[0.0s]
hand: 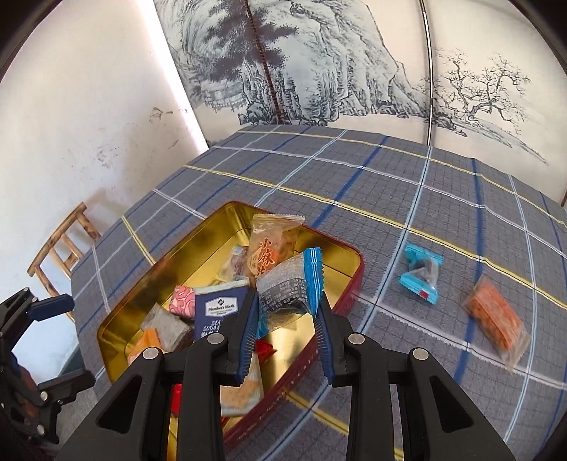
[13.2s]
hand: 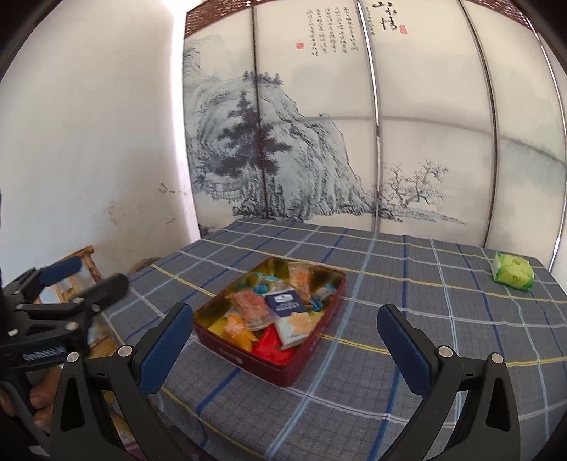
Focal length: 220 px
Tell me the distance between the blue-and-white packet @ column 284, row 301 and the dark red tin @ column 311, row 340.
9.8 centimetres
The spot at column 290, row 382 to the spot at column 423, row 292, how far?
32.8 centimetres
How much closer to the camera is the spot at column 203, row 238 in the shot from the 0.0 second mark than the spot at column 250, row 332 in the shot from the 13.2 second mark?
4.7 centimetres
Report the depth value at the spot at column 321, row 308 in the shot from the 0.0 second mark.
9.9 centimetres
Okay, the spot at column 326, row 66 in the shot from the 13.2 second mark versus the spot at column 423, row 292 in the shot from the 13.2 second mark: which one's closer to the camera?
the spot at column 423, row 292 in the shot from the 13.2 second mark
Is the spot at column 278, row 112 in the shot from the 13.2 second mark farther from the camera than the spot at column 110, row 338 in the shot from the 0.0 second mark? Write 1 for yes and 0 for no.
1
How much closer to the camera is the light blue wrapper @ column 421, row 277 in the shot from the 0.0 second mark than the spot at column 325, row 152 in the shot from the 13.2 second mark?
63.9 centimetres
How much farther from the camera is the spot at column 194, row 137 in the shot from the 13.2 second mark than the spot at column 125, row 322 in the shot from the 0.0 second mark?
81.6 centimetres
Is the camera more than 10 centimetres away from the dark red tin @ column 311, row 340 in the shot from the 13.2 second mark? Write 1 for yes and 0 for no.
1
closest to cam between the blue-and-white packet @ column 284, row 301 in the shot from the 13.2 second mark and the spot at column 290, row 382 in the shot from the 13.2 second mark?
the spot at column 290, row 382 in the shot from the 13.2 second mark
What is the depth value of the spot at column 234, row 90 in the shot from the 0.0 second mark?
66.0 centimetres
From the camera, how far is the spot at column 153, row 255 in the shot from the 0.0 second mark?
29.6 centimetres
